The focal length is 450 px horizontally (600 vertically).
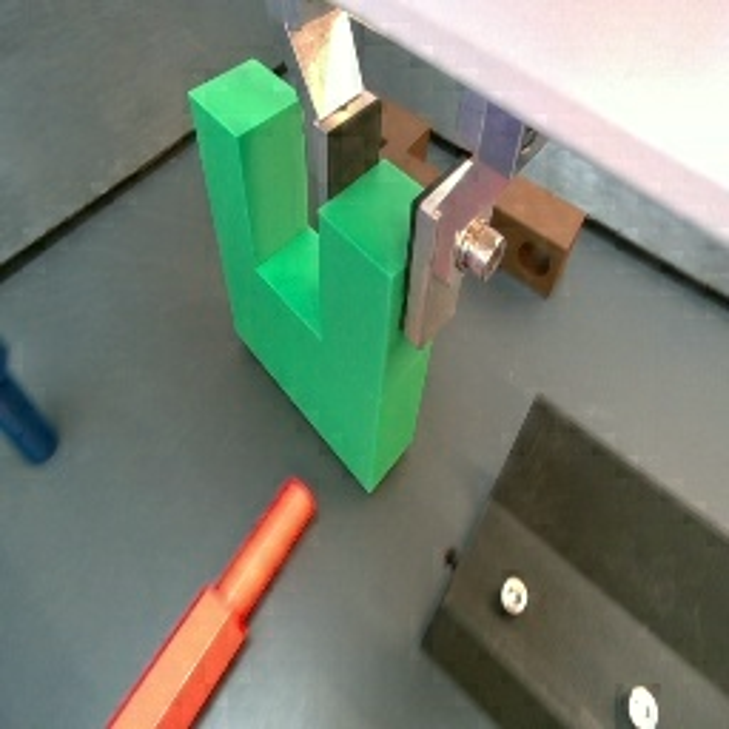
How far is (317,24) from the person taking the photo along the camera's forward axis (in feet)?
0.40

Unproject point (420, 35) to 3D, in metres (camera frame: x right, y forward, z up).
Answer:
(0.011, 0.078, 0.044)

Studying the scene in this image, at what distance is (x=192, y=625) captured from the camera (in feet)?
0.52

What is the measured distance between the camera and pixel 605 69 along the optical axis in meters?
0.06

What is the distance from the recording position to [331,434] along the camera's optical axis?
207 mm

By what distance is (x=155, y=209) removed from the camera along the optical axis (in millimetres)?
292

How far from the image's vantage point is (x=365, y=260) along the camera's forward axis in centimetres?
13.5

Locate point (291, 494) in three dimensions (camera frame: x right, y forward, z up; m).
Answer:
(-0.026, 0.184, -0.039)

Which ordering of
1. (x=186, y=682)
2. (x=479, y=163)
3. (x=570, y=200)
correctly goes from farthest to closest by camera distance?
(x=570, y=200), (x=186, y=682), (x=479, y=163)

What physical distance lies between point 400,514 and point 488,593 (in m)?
0.04

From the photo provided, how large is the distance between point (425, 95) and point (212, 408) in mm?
233

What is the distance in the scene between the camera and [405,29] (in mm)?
78

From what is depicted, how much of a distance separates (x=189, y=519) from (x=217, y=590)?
0.129 feet

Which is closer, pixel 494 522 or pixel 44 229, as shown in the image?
pixel 494 522

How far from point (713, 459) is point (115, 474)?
289mm

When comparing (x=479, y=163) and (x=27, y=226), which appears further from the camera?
(x=27, y=226)

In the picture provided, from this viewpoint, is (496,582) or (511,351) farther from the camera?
(511,351)

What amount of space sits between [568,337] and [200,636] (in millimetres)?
218

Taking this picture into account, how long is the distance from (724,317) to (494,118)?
0.25 m

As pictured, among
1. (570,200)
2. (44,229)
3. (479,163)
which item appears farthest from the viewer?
(570,200)

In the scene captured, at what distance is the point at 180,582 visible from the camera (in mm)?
184

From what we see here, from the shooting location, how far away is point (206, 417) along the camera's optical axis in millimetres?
221

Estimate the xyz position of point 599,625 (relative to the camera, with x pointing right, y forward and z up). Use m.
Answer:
(0.097, 0.176, -0.077)
